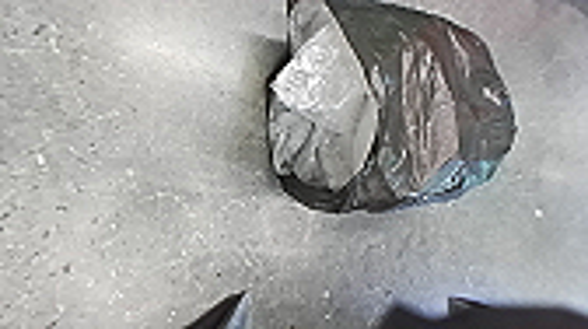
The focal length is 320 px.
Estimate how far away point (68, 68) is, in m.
0.401
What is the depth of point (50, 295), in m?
0.385
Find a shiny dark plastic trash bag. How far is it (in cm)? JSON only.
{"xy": [393, 131], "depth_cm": 33.2}
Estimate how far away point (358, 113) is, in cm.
35.2
